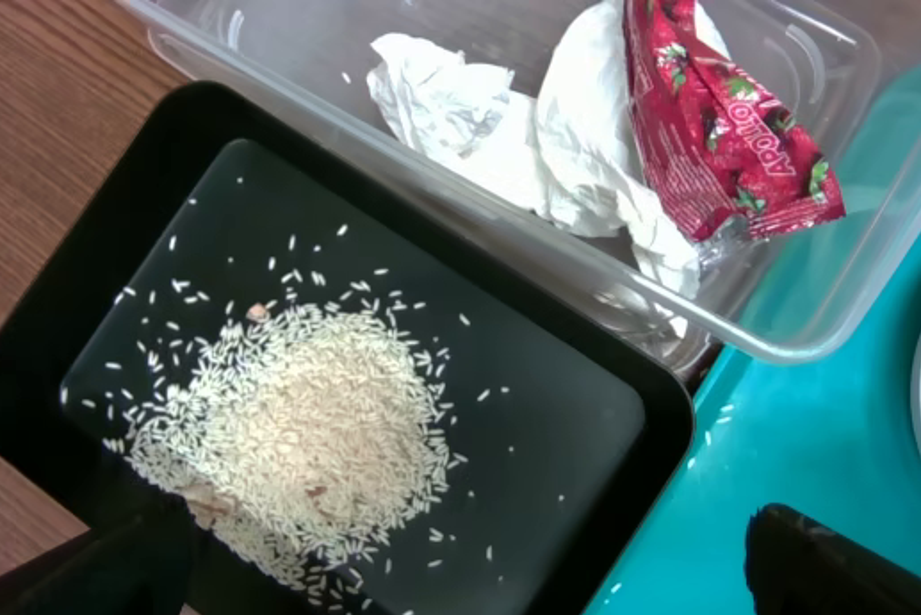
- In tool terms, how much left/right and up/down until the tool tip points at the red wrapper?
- 95 millimeters to the right, 32 millimeters up
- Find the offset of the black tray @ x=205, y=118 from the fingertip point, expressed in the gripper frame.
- 128 millimeters to the left, 38 millimeters up, 217 millimeters forward
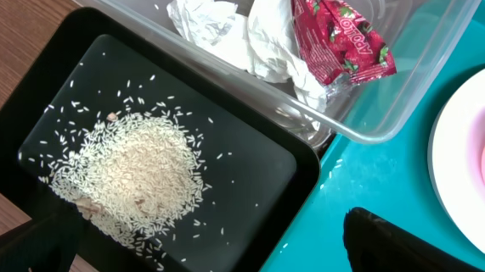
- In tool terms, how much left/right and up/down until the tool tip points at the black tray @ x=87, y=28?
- 128 millimeters to the left, 34 millimeters up
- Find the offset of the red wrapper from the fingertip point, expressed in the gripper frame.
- 98 millimeters to the right, 30 millimeters up, 141 millimeters forward
